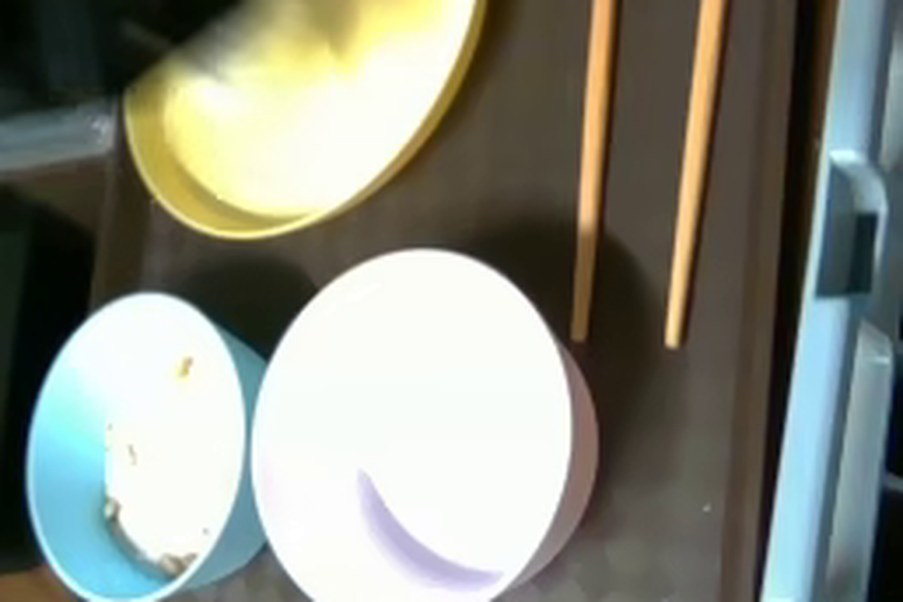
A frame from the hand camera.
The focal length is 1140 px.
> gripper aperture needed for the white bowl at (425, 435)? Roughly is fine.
12 centimeters.
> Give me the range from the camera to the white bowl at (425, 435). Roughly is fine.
39 centimeters.
